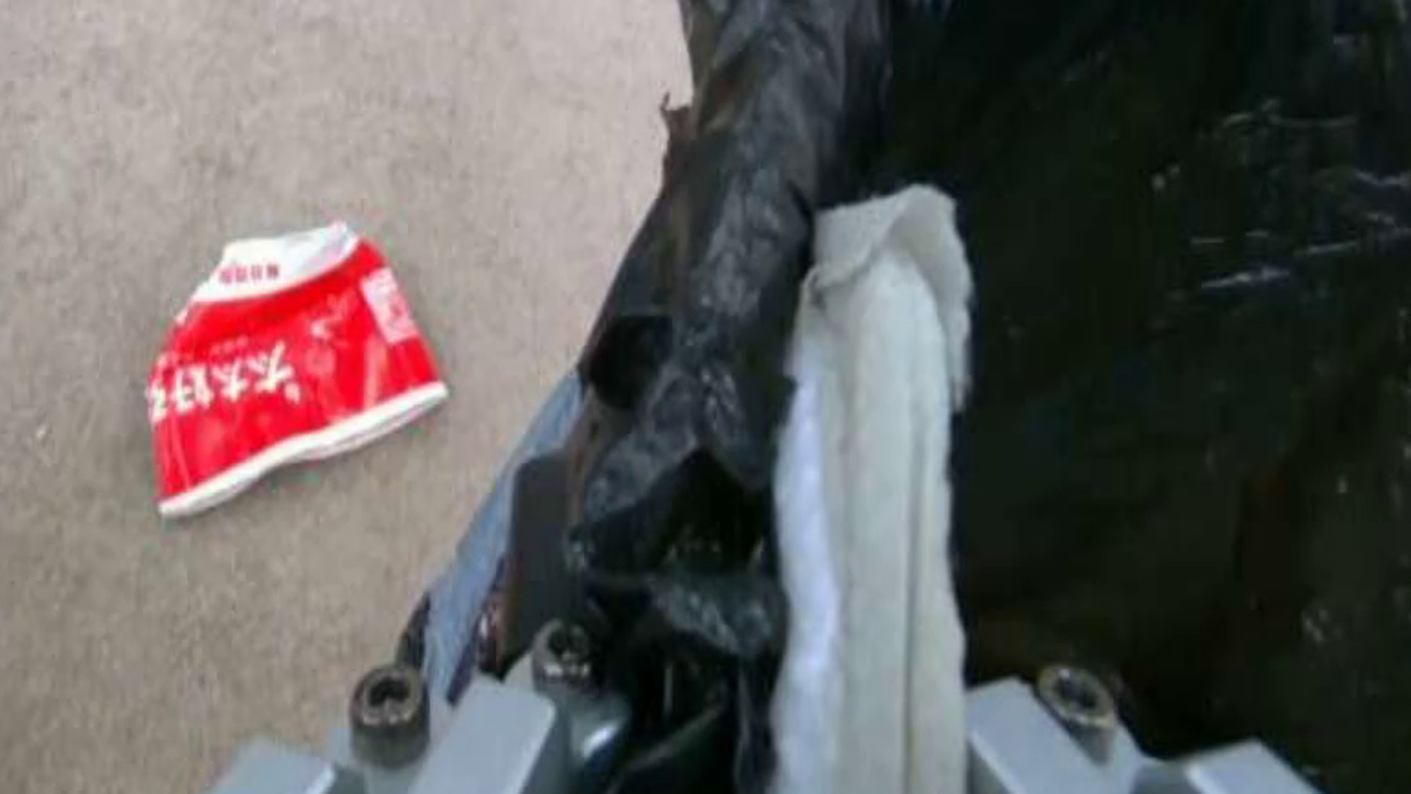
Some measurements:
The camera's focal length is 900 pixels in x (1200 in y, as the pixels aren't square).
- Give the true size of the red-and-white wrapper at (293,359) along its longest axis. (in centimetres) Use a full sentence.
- Lengthwise, the red-and-white wrapper at (293,359) comes in at around 14.5 cm.
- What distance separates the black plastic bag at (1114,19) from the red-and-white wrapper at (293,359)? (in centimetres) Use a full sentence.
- The direct distance between the black plastic bag at (1114,19) and the red-and-white wrapper at (293,359) works out to 43.0 cm.
